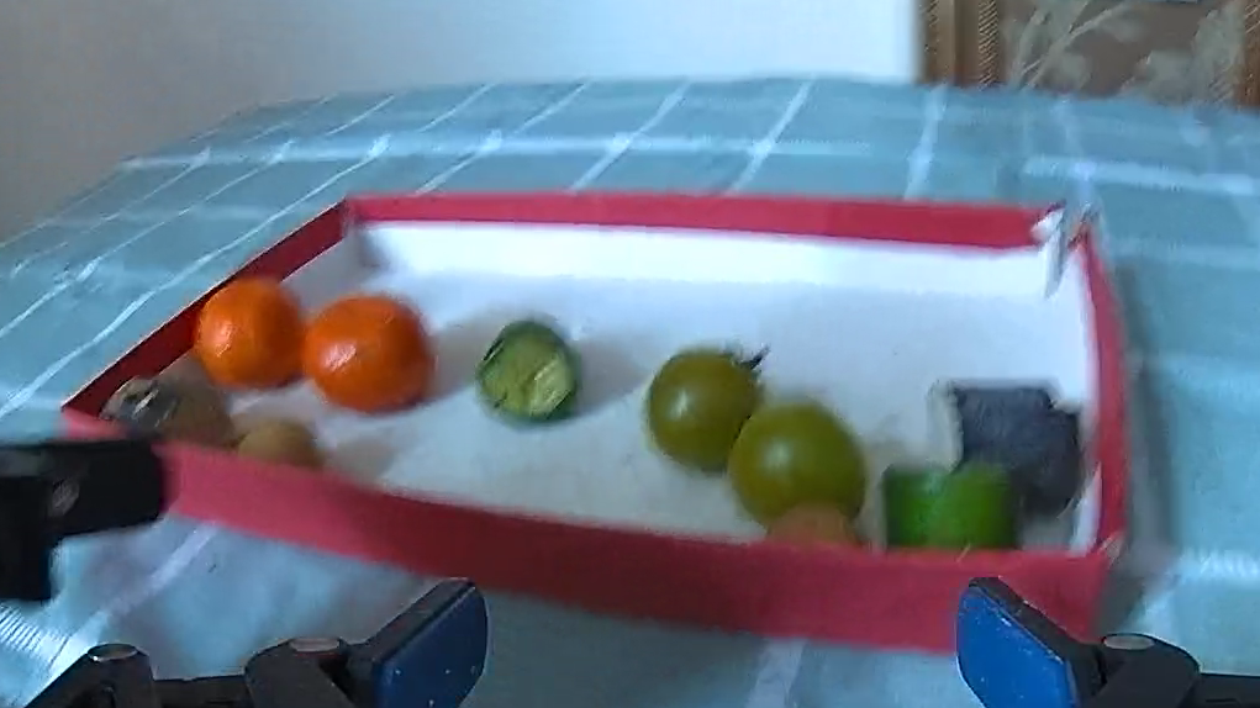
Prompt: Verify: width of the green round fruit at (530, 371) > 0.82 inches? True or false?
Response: true

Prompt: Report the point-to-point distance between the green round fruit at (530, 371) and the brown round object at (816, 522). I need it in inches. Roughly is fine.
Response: 4 inches

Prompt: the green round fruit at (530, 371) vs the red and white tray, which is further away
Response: the red and white tray

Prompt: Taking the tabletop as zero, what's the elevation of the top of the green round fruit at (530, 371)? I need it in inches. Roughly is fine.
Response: 1 inch

